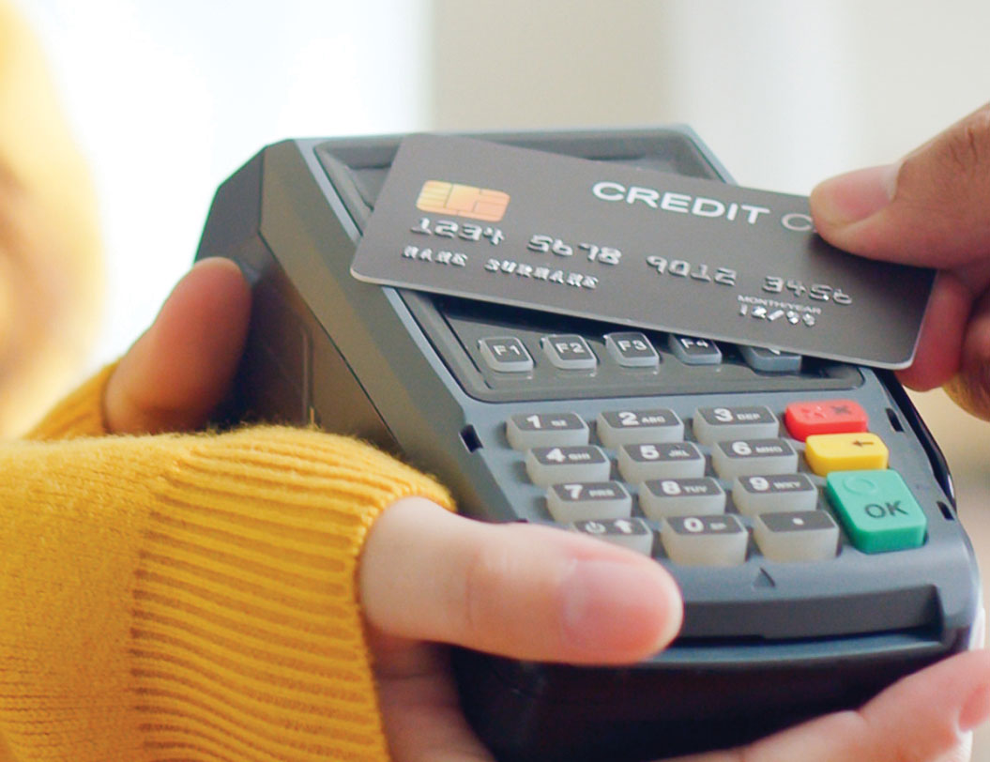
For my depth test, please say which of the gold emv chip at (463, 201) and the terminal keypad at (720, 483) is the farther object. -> The gold emv chip.
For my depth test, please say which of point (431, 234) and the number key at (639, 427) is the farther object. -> Point (431, 234).
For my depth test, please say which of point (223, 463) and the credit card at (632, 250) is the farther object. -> The credit card at (632, 250).
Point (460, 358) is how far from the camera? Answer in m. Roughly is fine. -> 0.25 m.
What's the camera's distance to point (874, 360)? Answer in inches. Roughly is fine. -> 10 in.
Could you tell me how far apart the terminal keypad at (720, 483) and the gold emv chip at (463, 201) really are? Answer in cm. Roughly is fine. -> 7 cm.
